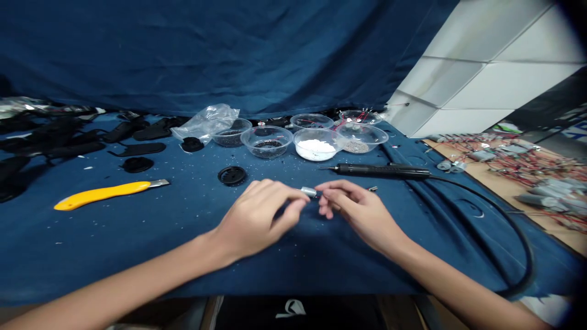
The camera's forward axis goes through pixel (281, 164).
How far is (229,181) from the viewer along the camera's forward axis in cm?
32.0

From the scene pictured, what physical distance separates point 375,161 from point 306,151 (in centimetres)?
19.6

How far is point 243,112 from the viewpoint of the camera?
1.600ft

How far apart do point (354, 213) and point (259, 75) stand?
1.675 feet

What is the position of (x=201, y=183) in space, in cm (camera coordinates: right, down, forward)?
(-18.3, 5.6, 32.9)

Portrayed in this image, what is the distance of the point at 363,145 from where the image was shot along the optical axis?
0.449 metres

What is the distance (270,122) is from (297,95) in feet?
0.461

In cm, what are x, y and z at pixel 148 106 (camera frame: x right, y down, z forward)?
(-47.2, -27.5, 51.0)

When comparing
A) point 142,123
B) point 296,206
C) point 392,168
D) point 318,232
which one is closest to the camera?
point 296,206

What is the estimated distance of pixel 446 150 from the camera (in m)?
0.437

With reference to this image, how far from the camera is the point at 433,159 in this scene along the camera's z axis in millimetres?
412

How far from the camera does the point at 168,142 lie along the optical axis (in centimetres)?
45.2

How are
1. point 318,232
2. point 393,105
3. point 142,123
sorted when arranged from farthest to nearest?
point 393,105 → point 142,123 → point 318,232

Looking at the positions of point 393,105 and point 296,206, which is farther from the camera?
point 393,105

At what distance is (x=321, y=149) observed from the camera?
41.7 cm

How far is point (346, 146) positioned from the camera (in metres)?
0.442

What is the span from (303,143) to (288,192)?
30.5cm

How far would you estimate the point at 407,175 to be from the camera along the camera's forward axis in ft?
1.123

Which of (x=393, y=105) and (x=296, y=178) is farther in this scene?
(x=393, y=105)

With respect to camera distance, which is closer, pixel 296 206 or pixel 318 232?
pixel 296 206

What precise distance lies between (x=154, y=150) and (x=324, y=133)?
1.689 feet

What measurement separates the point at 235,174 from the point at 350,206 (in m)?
0.250

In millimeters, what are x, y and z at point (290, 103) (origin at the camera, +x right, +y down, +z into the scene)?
(29, -269, 477)
